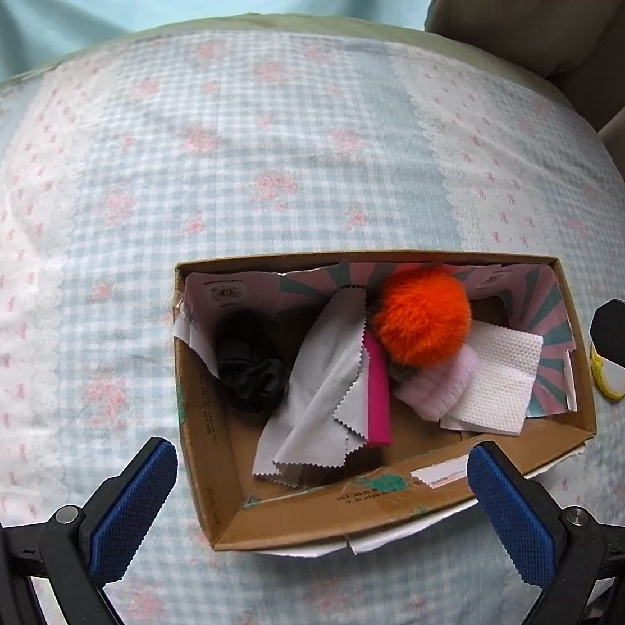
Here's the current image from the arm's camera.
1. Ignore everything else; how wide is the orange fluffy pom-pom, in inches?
2.6
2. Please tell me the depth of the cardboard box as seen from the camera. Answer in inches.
8.9
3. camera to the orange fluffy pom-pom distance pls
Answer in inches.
9.0
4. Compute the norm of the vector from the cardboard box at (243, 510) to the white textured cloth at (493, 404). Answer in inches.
9.3
